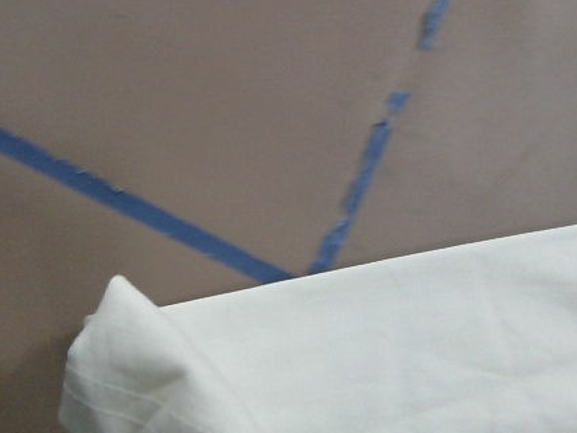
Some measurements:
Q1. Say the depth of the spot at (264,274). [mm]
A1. I'd say 287 mm.

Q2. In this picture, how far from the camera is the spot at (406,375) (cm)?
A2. It's 29.5 cm away.

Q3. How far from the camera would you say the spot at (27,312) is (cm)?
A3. 25.6 cm.

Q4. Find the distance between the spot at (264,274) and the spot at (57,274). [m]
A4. 0.091 m or so.

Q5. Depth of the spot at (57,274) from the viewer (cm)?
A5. The spot at (57,274) sits about 26.3 cm away.

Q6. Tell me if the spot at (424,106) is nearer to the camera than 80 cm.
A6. Yes

